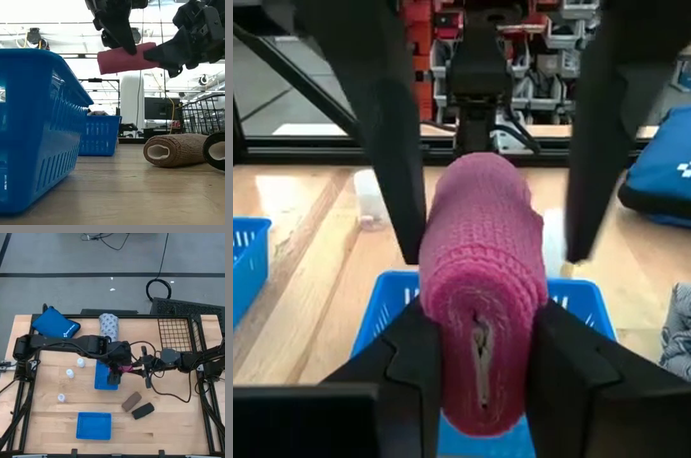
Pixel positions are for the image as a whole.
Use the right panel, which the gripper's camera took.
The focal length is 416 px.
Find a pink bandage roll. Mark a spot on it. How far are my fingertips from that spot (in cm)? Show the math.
Where the fingertips would meet: pixel (473, 302), depth ≈ 10.9 cm
Pink bandage roll: pixel (481, 274), depth ≈ 8.1 cm
Forward = object depth − fingertip depth = 8.1 − 10.9 = -2.8 cm
Right of the fingertips ≈ -0.1 cm
Down from the fingertips ≈ -1.0 cm
Total distance = √(forward² + right² + down²) = √((-2.8)² + (-0.1)² + (-1.0)²) = 3.0 cm
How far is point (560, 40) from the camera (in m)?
1.886
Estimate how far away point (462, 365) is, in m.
0.084
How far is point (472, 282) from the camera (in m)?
0.081
